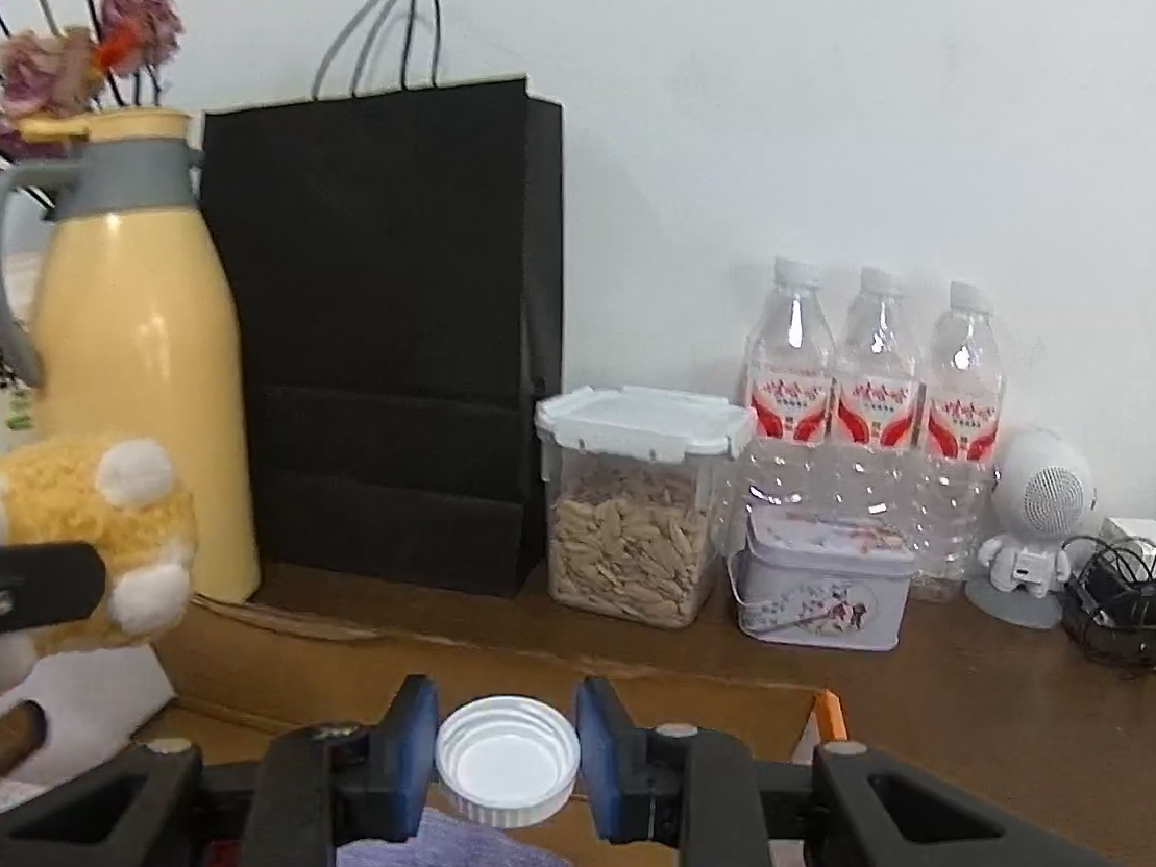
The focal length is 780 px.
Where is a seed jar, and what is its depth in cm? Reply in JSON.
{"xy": [638, 505], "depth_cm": 45.2}
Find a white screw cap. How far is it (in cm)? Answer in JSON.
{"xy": [506, 760], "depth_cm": 12.3}
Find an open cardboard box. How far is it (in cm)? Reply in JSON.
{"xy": [818, 716], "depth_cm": 26.5}
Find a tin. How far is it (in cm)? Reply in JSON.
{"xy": [826, 583], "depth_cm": 43.5}
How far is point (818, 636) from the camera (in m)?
0.444
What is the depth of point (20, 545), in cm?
13.8
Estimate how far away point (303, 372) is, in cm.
51.5
